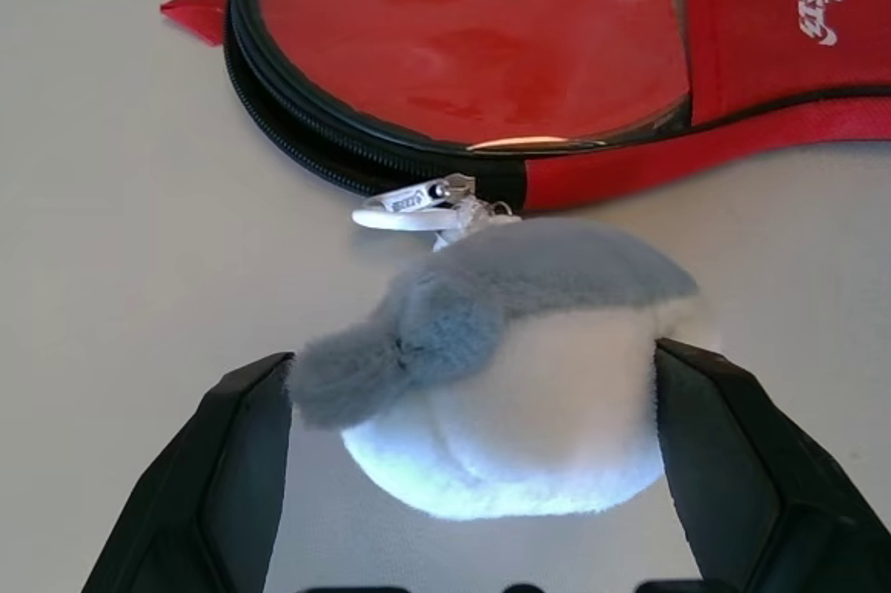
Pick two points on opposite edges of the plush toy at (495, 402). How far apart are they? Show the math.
True size ≈ 7.6 cm
Endpoints: (384, 488), (675, 264)
Size in pixels = √((675 − 384)² + (488 − 264)²) = 367 px
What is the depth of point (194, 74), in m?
0.21
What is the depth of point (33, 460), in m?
0.17
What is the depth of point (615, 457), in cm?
11.4
